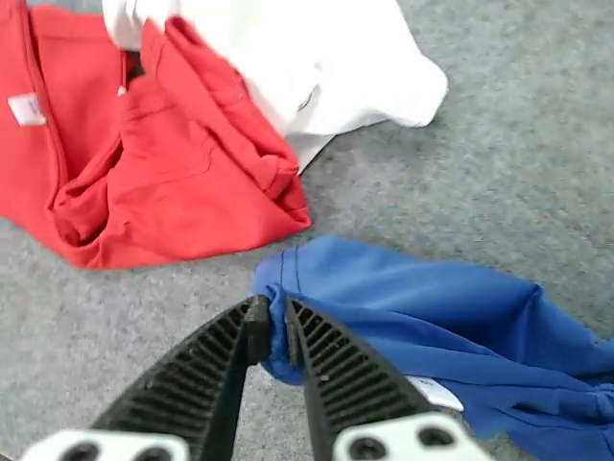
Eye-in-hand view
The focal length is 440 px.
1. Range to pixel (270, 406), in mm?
275 mm.
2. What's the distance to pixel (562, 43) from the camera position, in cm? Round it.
27 cm.
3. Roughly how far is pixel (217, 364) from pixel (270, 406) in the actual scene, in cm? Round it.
19 cm.
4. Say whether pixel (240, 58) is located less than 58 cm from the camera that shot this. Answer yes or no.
Yes.
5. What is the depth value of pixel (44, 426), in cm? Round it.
28 cm.
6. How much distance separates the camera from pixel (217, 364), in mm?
99 mm.
